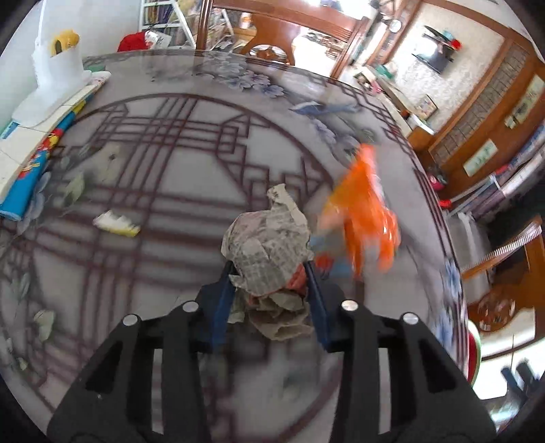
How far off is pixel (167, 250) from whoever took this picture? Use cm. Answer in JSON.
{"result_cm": 14.5}
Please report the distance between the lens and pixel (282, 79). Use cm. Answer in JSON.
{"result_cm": 35.1}
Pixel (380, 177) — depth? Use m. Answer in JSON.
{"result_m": 0.267}
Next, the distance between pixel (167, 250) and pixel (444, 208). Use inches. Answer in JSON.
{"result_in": 89.2}
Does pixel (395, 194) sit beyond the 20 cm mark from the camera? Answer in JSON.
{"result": true}
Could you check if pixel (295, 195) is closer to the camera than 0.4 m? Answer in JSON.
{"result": true}
